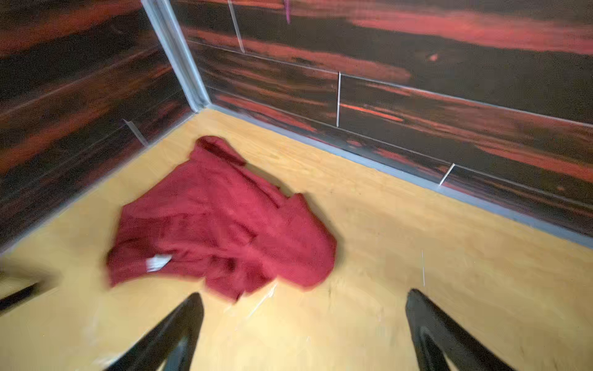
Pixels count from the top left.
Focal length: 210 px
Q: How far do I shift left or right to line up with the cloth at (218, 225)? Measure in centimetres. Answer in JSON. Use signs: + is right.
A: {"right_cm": -13.1}
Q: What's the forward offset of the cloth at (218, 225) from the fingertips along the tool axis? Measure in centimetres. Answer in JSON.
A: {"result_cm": 21.3}
